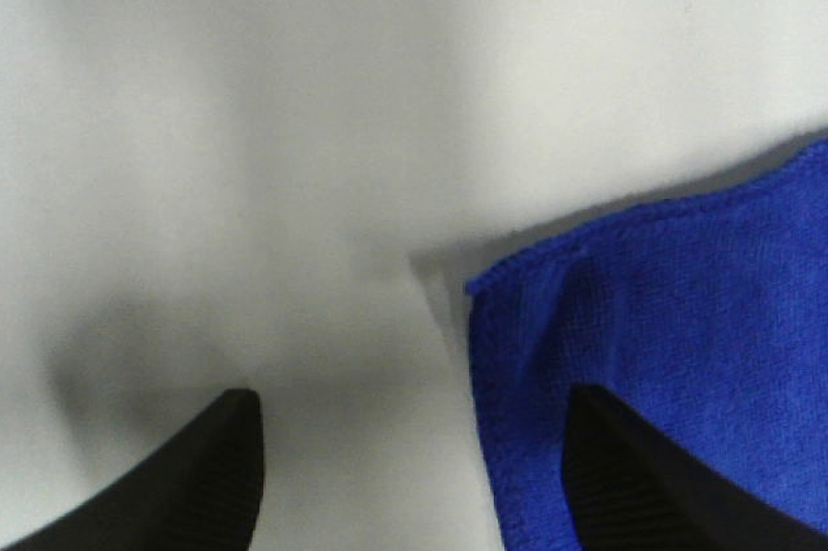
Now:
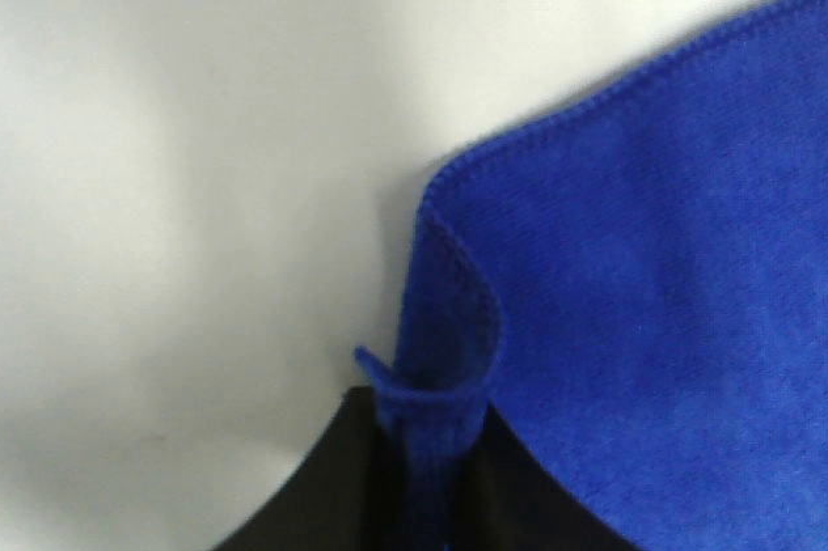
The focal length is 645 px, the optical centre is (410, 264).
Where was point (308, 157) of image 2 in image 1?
[730, 105]
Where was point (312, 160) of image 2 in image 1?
[733, 108]
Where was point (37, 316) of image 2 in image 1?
[487, 200]
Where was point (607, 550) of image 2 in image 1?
on the gripper
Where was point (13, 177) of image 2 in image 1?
[507, 77]
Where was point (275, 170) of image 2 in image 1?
[702, 112]
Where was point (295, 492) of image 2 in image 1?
on the gripper
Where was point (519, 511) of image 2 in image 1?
on the gripper
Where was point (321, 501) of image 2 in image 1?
on the gripper
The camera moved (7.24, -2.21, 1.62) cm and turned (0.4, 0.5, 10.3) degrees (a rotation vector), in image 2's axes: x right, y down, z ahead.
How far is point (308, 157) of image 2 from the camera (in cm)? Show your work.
Match in image 1: (730, 105)
Lens distortion: small
With the camera's turn undone = (730, 105) rotated by (-0.4, -0.5, -10.3) degrees = (690, 57)
Disparity in x = 690 - 308 = 382 px
Pixels from centre = 690 - 410 = 280 px
Depth = (focal length · move right - pixels from centre · move ahead) / disparity = (645 · 7.24 - 280 · 1.62) / 382 = (4669.8 - 453.6) / 382 = 4216.2 / 382 = 11.0 cm
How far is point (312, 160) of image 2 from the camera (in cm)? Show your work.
Match in image 1: (733, 108)
Lens distortion: small
With the camera's turn undone = (733, 108) rotated by (-0.4, -0.5, -10.3) degrees = (693, 59)
Disparity in x = 693 - 312 = 381 px
Pixels from centre = 693 - 410 = 283 px
Depth = (focal length · move right - pixels from centre · move ahead) / disparity = (645 · 7.24 - 283 · 1.62) / 381 = (4669.8 - 458.46) / 381 = 4211.34 / 381 = 11.1 cm
